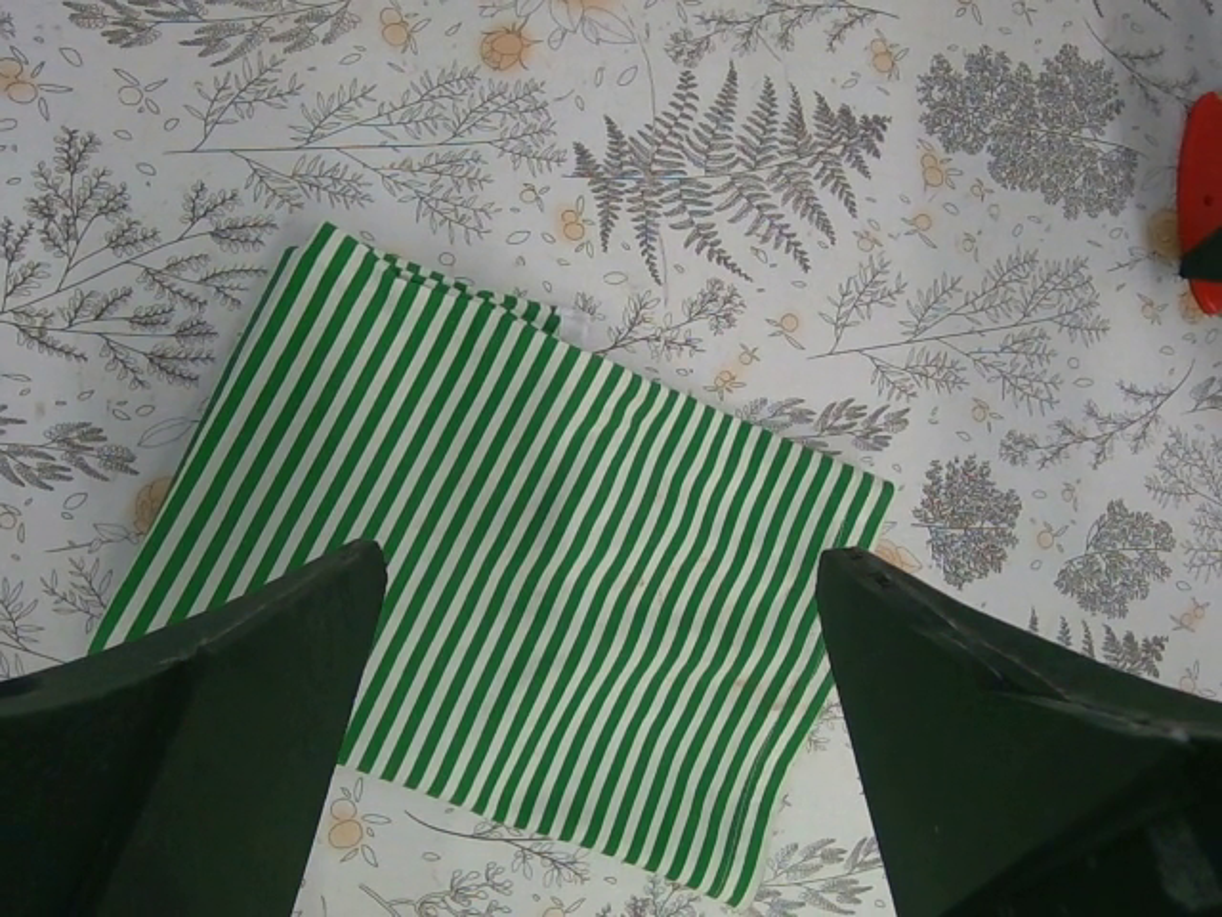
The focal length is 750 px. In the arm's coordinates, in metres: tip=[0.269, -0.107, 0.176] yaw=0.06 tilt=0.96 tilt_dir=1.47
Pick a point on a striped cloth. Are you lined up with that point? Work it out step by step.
Striped cloth: at (596, 673)
Spot straight below the gripper: (518, 537)
Gap right in the picture ~ 0.033 m
Gap up in the picture ~ -0.056 m
Picture right, in the arm's axes = (cos(yaw), sin(yaw)) = (cos(0.06), sin(0.06)) = (0.998, 0.060)
Picture up, in the arm's axes = (-sin(yaw), cos(yaw)) = (-0.060, 0.998)
Move = gap right * picture right + gap up * picture up = 0.033 * (0.998, 0.060) + (-0.056) * (-0.060, 0.998) = (0.036, -0.054) m
Goal = tip + move = (0.269, -0.107) + (0.036, -0.054) = (0.305, -0.161) m
Length of the move = sqrt(0.036**2 + (-0.054)**2) = 0.065 m
Lined up (within 0.02 m)? 0.065 >= 0.02, so no
